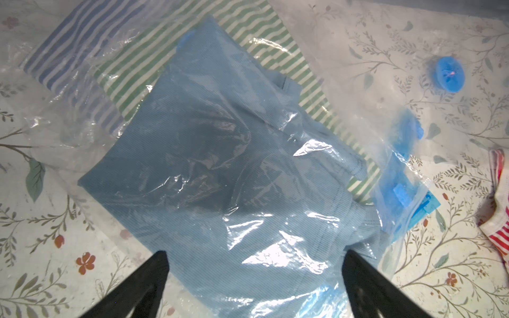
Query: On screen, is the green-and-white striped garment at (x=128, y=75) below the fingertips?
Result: No.
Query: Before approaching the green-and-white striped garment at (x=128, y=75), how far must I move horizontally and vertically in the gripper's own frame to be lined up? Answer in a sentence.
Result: To center the green-and-white striped garment at (x=128, y=75) on the tool axis, the gripper moves 14.4 cm to the left and 7.5 cm up.
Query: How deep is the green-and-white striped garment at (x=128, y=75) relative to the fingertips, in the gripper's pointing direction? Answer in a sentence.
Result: The approach-axis offset between the TCP and the green-and-white striped garment at (x=128, y=75) is 15.9 cm.
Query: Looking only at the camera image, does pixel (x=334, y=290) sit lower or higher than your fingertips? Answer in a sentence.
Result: In the camera image, pixel (x=334, y=290) appears lower than the fingertips.
